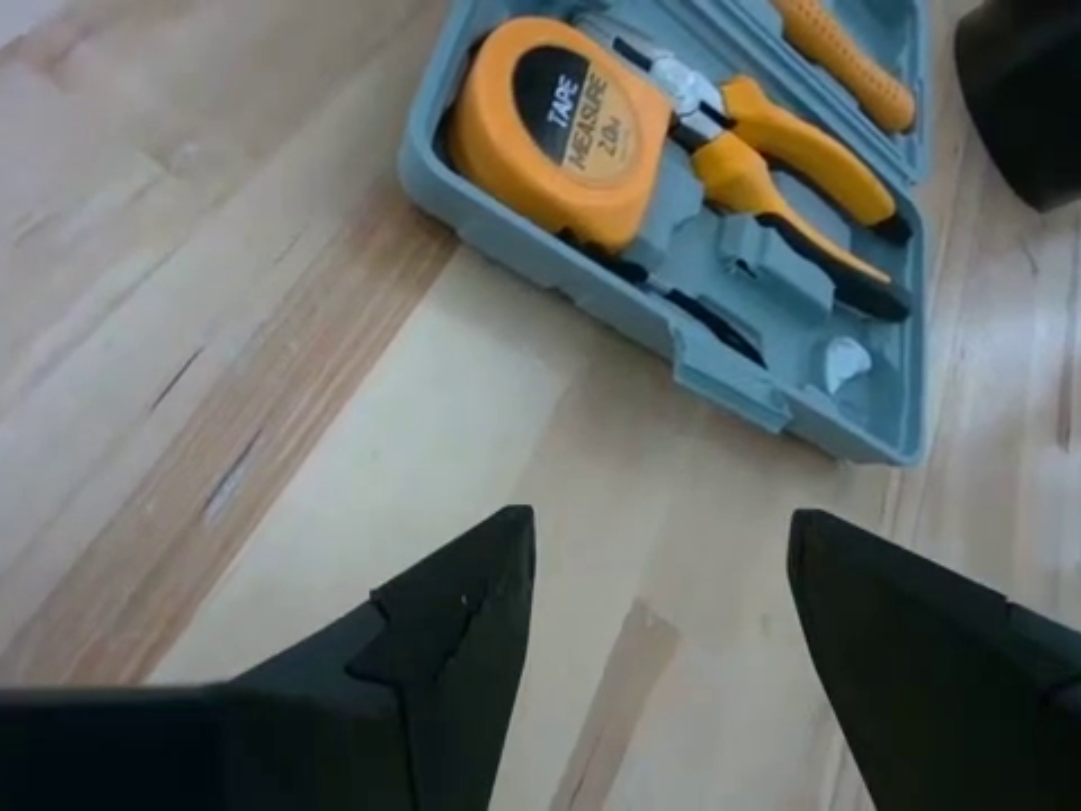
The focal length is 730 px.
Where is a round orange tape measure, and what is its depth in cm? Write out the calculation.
Location: (561, 116)
Edges: (465, 88), (657, 170)
Size in pixels = √((657 − 465)² + (170 − 88)²) = 209 px
Real size ≈ 5.7 cm
Distance = focal length × real size ÷ size in pixels = 730 × 5.7 ÷ 209 = 19.9 cm
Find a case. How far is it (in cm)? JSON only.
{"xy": [710, 251], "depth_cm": 24.3}
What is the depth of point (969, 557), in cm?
31.6
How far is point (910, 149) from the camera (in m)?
0.317
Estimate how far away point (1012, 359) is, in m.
0.388
